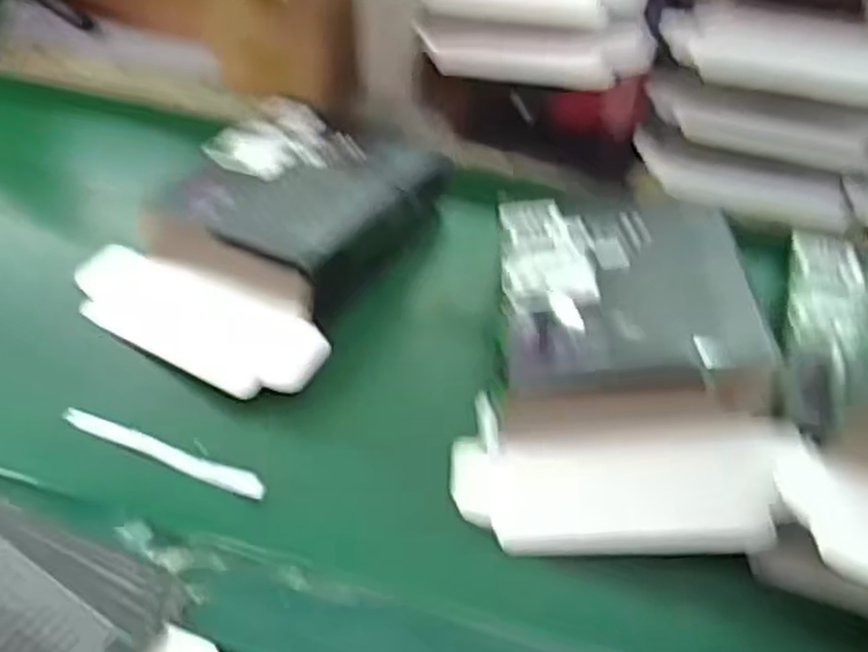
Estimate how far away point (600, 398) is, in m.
0.486
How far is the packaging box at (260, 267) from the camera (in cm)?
61.6
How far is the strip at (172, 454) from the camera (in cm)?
51.5
